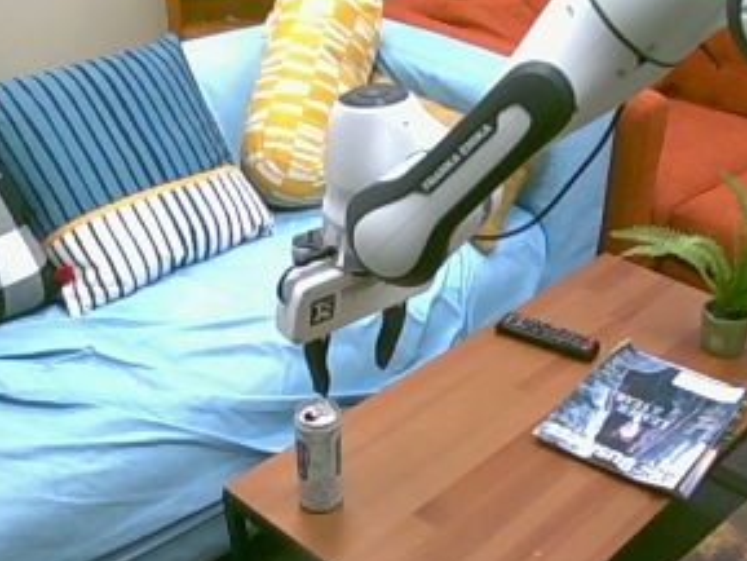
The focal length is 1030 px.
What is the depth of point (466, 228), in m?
0.94
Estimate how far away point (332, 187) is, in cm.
100.6
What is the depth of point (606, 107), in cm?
81.5
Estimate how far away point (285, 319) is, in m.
1.05
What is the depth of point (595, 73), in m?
0.79
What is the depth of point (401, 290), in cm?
113.2
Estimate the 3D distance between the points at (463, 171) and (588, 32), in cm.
14.5
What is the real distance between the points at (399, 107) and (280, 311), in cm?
24.4
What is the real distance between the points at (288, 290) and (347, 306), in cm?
7.8
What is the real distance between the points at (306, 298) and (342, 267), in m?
0.05
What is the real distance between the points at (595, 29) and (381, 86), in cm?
26.3
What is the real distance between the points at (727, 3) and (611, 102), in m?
0.11
